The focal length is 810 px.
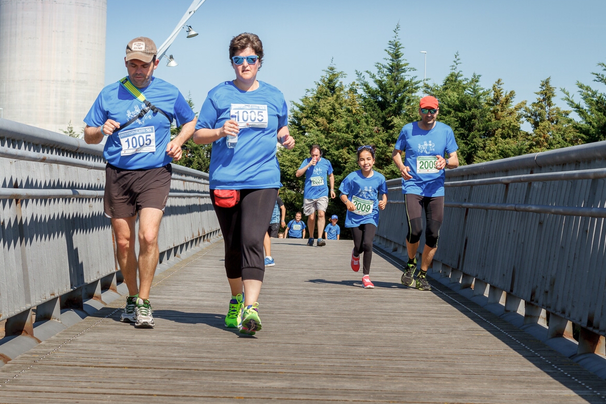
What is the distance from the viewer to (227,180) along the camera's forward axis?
5893mm

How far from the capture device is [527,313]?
6522mm

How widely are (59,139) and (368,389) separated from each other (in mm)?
3229

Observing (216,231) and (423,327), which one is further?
(216,231)

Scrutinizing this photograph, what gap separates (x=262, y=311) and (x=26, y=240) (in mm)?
2489

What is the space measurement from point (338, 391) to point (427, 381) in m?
0.59

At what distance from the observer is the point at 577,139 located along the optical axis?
30.1 meters

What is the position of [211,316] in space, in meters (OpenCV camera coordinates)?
(-0.77, 0.96, 6.79)

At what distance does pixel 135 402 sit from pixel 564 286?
3.20m

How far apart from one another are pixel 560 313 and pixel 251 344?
7.01 feet

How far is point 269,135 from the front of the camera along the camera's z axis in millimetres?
5977

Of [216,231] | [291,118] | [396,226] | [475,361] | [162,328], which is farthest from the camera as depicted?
[291,118]

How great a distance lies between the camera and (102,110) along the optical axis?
608cm

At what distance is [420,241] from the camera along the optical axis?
1185 cm

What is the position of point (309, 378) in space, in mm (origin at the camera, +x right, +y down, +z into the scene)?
(36, 970, 4435)

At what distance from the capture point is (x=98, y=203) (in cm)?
725

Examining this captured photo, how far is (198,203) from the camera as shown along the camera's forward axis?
1491cm

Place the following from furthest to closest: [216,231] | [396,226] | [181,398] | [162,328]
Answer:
[216,231], [396,226], [162,328], [181,398]

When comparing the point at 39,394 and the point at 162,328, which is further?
the point at 162,328

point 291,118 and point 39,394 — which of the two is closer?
point 39,394

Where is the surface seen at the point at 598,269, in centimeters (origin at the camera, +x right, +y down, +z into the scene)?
(185, 42, 504)

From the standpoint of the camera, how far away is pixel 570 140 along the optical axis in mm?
30989

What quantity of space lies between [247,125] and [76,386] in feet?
7.95
